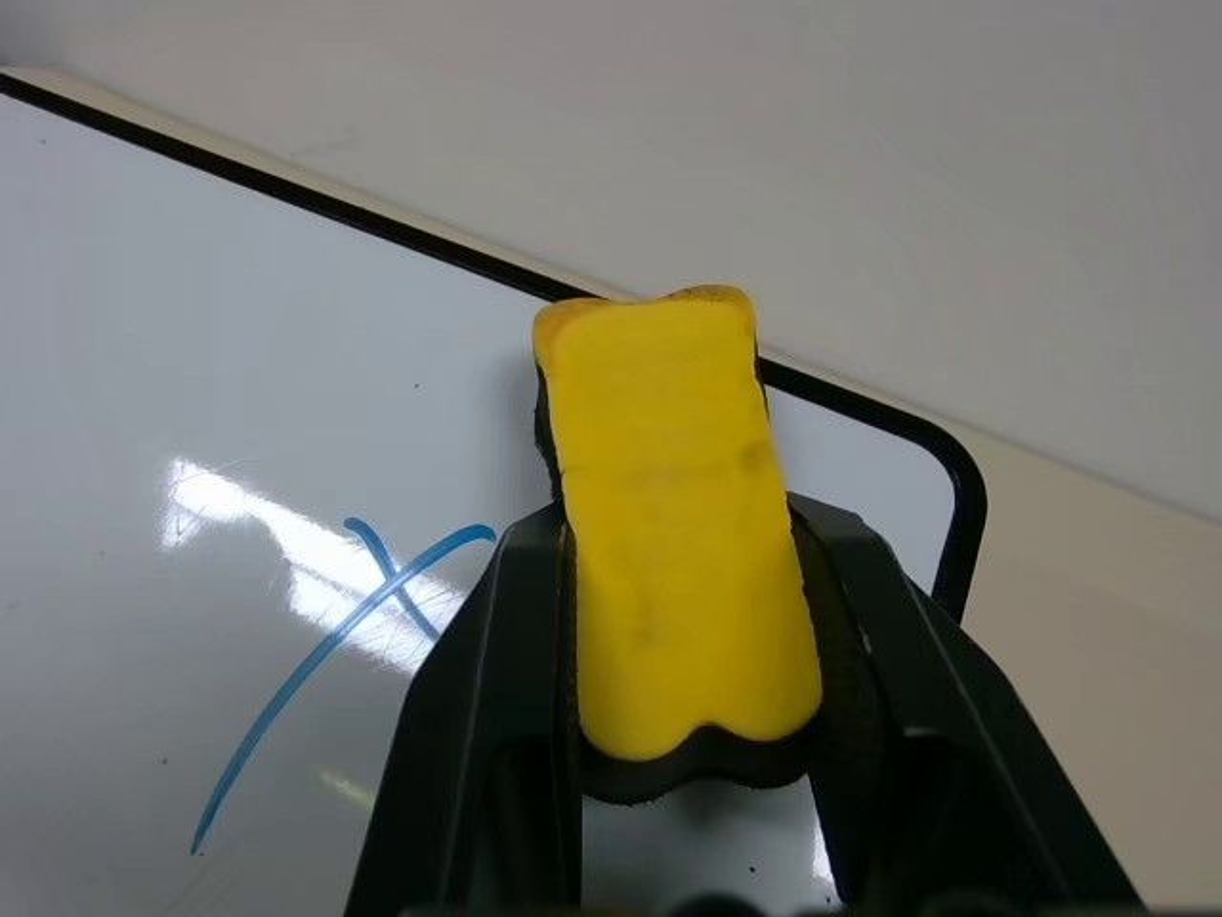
**Question:** To pick up the eraser at (678, 554), how wide is it across?
[1] 0.026 m [2] 0.053 m [3] 0.222 m [4] 0.108 m
**Answer:** [1] 0.026 m

**Question:** Is the cross at (396, 581) nearer to the camera than the eraser at (678, 554), or the other way round?
[1] the cross [2] the eraser
**Answer:** [2] the eraser

